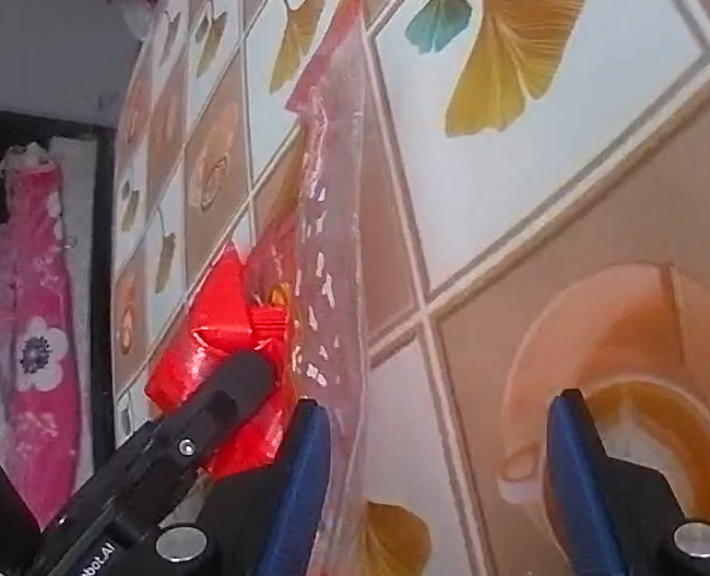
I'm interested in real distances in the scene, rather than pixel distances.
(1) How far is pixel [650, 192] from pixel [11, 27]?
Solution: roughly 215.4cm
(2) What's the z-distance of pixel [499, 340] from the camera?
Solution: roughly 13.7cm
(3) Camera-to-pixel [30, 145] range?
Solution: roughly 225.5cm
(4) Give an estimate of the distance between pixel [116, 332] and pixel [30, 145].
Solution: roughly 208.9cm
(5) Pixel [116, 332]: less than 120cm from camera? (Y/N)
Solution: Y
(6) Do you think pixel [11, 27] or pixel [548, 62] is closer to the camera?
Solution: pixel [548, 62]
